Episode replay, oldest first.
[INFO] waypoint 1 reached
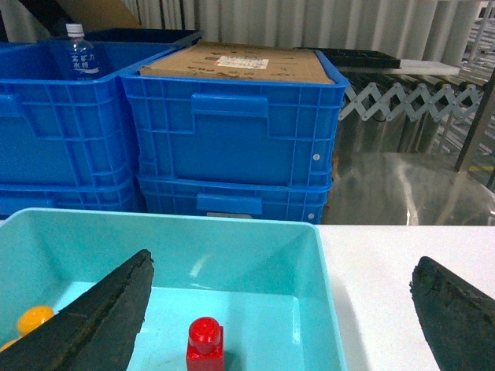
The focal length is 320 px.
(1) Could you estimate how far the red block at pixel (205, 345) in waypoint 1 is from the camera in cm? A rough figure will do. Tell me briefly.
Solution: Roughly 25 cm from the viewpoint.
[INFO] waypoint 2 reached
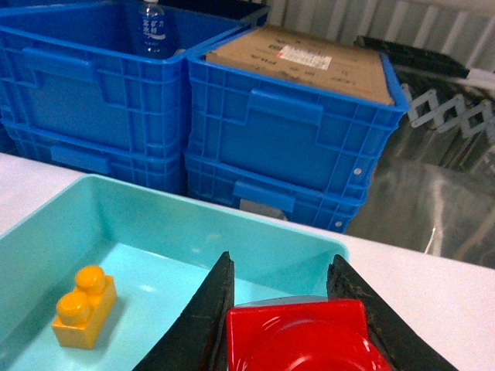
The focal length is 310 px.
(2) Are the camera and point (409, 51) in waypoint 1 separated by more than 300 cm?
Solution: no
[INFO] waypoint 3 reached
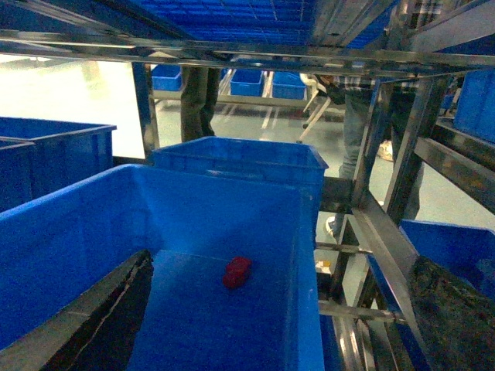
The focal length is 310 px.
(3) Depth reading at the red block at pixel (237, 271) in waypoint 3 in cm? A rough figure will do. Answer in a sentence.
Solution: It's about 50 cm away.
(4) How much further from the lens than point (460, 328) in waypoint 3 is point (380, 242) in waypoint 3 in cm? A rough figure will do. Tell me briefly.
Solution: Approximately 64 cm.
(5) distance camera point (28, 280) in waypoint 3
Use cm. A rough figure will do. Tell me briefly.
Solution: Somewhere near 35 cm.
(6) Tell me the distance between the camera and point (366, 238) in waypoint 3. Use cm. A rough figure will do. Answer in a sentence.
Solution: Point (366, 238) in waypoint 3 sits about 75 cm away.
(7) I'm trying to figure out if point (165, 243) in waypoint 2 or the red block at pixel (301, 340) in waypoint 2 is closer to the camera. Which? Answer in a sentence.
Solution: The closer one is the red block at pixel (301, 340) in waypoint 2.
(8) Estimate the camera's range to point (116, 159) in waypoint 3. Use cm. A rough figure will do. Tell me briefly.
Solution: Estimated at 105 cm.
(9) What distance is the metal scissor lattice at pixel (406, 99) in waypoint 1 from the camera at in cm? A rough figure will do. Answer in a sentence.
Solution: It's 127 cm away.
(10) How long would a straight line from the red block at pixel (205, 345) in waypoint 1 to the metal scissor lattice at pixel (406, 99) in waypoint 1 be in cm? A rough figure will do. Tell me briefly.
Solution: Roughly 131 cm in a straight line.
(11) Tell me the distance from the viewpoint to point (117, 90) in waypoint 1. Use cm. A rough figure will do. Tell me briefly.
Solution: Roughly 45 cm from the viewpoint.
